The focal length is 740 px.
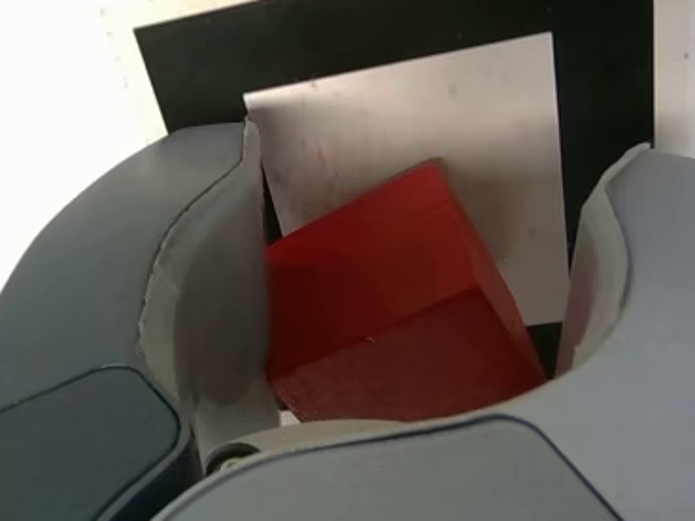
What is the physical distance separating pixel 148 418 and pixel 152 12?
0.096 m

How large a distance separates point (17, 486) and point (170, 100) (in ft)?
0.329

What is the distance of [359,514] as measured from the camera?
0.057 m

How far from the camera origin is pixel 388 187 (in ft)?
0.496

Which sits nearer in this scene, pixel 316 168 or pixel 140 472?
pixel 140 472

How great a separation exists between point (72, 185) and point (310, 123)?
0.056m

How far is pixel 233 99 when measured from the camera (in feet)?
0.488

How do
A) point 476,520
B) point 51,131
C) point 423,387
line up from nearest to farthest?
1. point 476,520
2. point 423,387
3. point 51,131

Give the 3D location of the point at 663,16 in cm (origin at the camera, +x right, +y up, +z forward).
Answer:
(5.8, 4.6, 14.1)

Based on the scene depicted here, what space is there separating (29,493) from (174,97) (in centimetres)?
10.1

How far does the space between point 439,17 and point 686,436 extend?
98mm

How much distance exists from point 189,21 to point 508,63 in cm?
6.3

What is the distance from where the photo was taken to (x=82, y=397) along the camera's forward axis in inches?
2.81

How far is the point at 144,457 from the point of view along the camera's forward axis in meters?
0.066

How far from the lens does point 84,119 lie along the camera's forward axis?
151 millimetres

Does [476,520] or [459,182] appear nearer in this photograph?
[476,520]

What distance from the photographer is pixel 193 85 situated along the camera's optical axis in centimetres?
14.7

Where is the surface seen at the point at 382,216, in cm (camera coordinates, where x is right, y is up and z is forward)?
(0.6, 0.9, 14.4)

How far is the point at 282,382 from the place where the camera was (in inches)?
5.08

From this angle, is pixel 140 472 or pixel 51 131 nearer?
pixel 140 472

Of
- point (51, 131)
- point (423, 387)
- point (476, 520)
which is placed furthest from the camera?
point (51, 131)

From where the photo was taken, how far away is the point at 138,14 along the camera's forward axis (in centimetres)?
13.8

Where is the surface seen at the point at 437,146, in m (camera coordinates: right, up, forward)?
(0.018, 0.024, 0.155)
